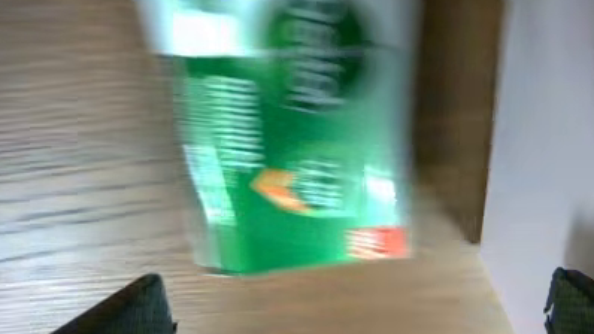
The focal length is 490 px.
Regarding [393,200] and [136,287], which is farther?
[393,200]

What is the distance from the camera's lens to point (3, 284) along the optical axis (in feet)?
0.583

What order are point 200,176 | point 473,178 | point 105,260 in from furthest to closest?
point 105,260 → point 473,178 → point 200,176

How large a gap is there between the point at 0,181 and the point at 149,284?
0.291 feet

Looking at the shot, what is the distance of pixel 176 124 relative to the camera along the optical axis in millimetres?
146

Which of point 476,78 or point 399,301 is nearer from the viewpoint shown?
point 476,78

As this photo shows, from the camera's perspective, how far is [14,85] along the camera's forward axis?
142 mm

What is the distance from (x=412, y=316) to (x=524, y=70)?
103 millimetres

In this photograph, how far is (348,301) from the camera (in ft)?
0.582

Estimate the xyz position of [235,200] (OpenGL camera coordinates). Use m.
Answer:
(-0.015, -0.008, -0.124)

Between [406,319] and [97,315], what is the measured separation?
0.417 feet

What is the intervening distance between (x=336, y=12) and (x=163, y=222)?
0.310ft

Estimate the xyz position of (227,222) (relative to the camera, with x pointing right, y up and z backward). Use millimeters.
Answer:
(-17, -14, -127)

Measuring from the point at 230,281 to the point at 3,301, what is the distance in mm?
76

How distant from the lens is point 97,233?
0.166 meters

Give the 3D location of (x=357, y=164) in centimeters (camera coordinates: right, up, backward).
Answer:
(1.5, 0.1, -11.8)

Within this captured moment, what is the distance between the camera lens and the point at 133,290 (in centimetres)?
9.1

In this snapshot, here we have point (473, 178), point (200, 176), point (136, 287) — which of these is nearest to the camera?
point (136, 287)

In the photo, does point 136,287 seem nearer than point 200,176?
Yes

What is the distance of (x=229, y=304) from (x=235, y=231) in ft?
0.199

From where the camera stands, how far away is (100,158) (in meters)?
0.152

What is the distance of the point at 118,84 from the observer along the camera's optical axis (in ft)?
0.461

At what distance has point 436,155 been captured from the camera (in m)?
0.147
